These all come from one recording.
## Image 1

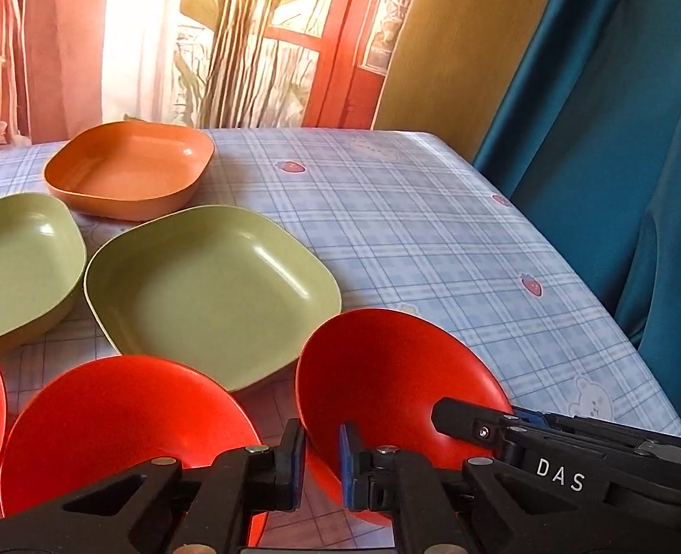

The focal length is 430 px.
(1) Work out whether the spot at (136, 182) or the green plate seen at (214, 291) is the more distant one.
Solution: The spot at (136, 182)
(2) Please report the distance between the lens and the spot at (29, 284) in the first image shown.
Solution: 24.1 centimetres
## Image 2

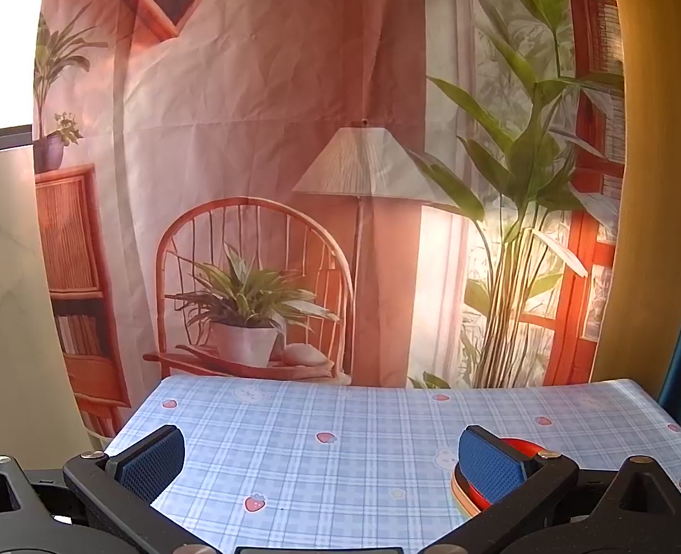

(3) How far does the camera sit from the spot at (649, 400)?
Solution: 64.1 centimetres
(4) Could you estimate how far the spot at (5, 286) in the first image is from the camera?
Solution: 23.4 centimetres
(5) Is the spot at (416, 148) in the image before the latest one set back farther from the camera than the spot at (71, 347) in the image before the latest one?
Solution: Yes
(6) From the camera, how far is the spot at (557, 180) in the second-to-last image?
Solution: 49.6 centimetres
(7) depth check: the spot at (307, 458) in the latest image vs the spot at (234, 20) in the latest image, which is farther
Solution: The spot at (234, 20) in the latest image
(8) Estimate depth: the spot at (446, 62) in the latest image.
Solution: 65.2 centimetres
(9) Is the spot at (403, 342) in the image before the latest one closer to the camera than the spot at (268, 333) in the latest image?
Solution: Yes
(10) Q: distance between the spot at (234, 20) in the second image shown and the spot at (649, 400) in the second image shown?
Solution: 104.5 centimetres
